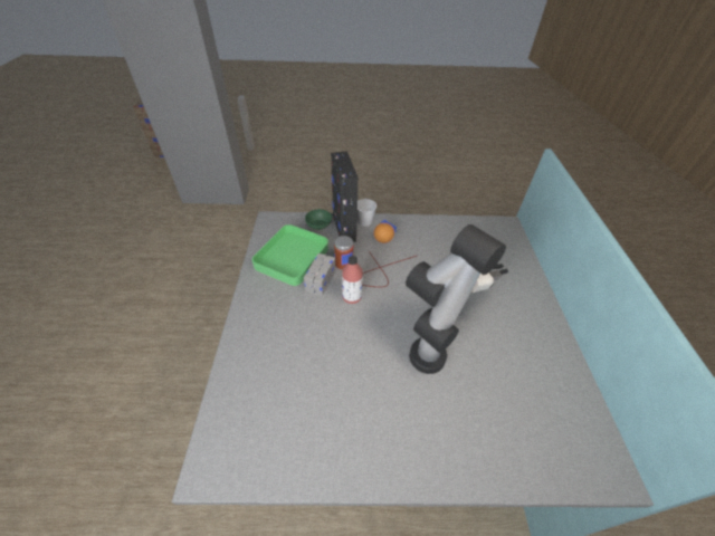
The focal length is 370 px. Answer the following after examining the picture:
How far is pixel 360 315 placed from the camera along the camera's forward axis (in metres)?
1.211

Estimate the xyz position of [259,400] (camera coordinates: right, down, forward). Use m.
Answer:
(-0.269, 0.365, 1.007)

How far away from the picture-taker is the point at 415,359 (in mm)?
1066

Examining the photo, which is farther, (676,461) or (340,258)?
(340,258)

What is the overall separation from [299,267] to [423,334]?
0.567 meters

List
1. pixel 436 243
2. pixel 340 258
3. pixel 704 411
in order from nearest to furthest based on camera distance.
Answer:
pixel 704 411 → pixel 340 258 → pixel 436 243

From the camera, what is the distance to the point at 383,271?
134.2 cm

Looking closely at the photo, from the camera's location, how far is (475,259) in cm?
81.0

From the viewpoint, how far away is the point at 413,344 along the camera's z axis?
1.099m

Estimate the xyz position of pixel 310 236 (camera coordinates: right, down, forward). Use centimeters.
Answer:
(-18.7, -12.6, 144.3)

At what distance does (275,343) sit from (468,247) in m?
0.655

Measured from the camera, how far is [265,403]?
1.001 meters

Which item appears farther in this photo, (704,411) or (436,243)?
(436,243)

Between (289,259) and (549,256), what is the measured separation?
0.954 metres

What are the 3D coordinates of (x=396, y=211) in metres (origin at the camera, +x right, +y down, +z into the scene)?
(0.296, -0.434, 2.809)

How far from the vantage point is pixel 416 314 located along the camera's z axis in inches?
48.00

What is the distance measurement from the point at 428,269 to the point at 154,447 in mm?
1502

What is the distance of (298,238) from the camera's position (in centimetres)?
145.7

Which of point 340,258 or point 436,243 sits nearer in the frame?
point 340,258

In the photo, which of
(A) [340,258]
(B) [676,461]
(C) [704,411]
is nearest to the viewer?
(C) [704,411]

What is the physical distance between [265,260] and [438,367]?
730 millimetres

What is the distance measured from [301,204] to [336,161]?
157.9 cm

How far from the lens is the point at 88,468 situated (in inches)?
61.19
